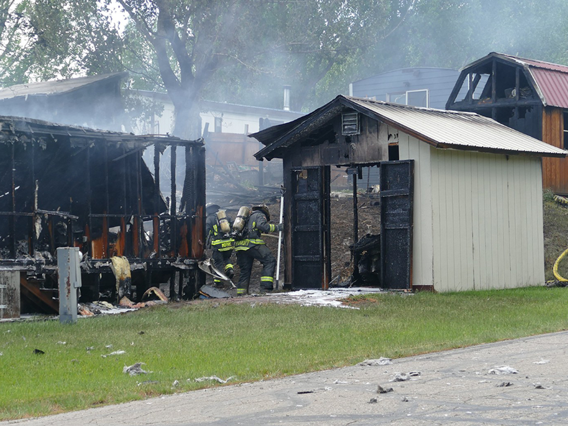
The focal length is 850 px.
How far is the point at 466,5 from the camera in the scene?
54.2 metres

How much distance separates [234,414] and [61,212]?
9981 mm

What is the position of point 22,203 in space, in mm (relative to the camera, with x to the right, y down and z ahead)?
(-4709, -173, 15132)

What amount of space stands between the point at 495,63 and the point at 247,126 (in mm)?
20711

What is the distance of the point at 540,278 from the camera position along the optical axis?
1852 centimetres

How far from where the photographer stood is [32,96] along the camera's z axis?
27361 mm

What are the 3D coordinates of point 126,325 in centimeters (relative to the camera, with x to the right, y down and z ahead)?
(-225, 161, 1205)

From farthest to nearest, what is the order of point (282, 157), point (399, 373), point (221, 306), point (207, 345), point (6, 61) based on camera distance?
point (6, 61) → point (282, 157) → point (221, 306) → point (207, 345) → point (399, 373)

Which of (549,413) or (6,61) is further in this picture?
(6,61)

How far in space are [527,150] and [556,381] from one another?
1105 centimetres

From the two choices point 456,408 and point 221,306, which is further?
point 221,306

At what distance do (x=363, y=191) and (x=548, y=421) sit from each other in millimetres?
21764

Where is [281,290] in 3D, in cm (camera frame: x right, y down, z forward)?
(-6, 165, 1810)

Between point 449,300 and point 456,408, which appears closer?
point 456,408

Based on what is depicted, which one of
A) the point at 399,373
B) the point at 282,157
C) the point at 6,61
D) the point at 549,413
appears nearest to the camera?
the point at 549,413

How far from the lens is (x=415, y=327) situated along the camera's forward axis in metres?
11.5

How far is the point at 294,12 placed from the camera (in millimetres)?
32856

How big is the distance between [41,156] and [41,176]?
0.40 m

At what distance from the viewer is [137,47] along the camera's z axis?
3407cm

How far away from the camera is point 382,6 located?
3891 cm

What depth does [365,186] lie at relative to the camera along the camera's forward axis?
31.0m

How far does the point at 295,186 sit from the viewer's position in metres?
18.2

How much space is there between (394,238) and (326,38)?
1978cm
